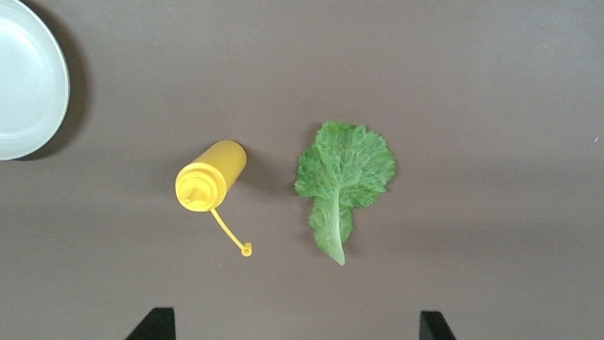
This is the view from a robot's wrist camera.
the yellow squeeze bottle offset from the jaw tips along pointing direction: 0.22 m
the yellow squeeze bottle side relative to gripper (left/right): left
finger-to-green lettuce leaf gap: 0.35 m
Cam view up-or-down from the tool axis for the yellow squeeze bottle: up
